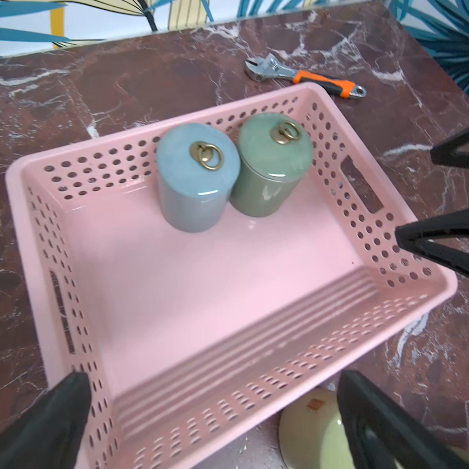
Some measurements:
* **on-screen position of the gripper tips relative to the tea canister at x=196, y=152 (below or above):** below
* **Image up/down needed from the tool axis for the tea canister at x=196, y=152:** up
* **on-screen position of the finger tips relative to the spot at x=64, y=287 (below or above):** below
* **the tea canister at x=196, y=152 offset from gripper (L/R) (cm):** left 1.5
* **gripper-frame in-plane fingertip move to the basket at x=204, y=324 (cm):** left 0.9, down 11.7
